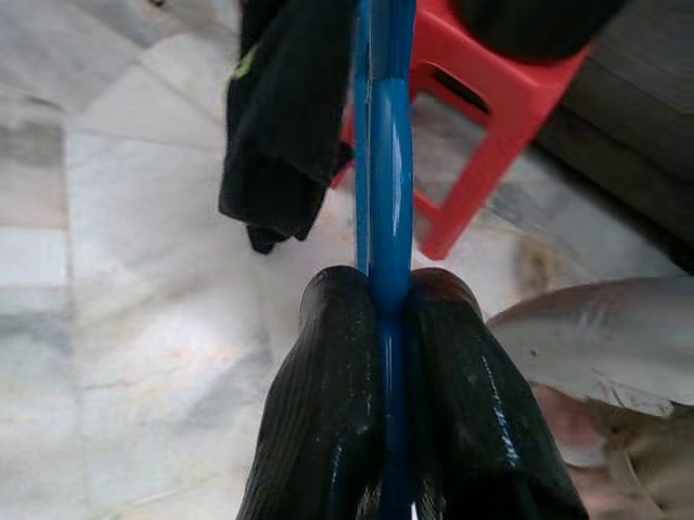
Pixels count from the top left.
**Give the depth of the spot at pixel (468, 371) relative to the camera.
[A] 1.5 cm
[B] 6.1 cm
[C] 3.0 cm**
[B] 6.1 cm

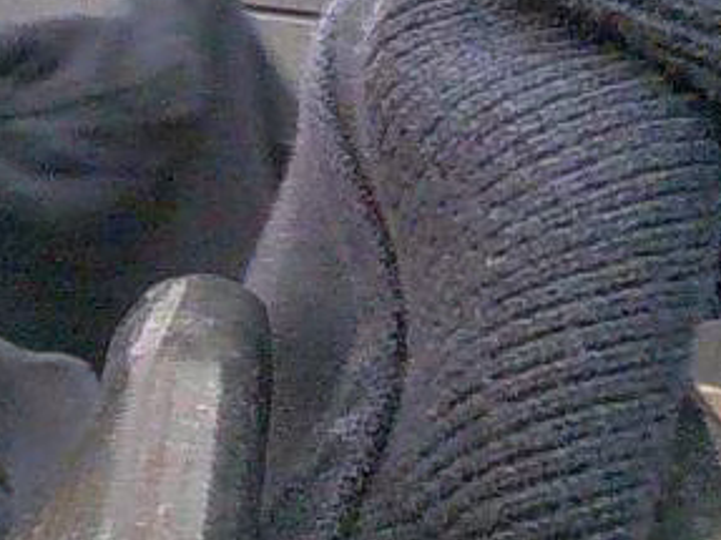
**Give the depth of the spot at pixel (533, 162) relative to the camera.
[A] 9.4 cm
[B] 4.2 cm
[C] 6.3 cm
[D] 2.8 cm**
[C] 6.3 cm

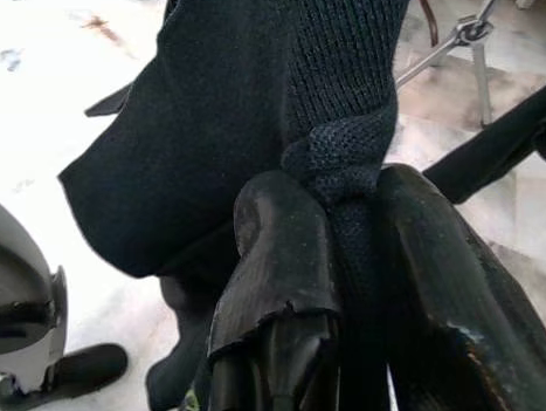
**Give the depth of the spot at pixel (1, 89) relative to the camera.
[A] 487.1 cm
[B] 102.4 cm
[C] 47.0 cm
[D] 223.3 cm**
[B] 102.4 cm

